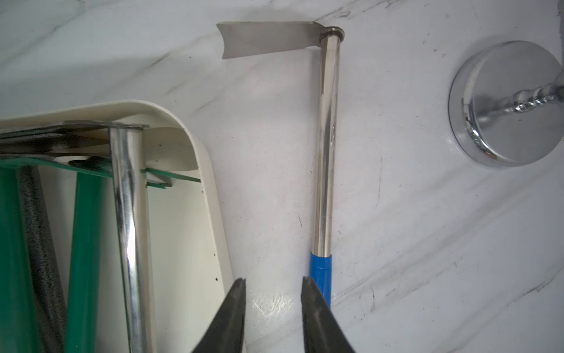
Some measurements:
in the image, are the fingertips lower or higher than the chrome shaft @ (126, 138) lower
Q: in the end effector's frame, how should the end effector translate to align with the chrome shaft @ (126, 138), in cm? left by 11.3 cm; up by 4.5 cm
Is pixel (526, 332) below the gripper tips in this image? yes
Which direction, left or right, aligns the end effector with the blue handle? right
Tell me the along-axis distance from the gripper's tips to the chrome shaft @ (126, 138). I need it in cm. 8.1 cm
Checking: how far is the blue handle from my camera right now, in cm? 22.5 cm
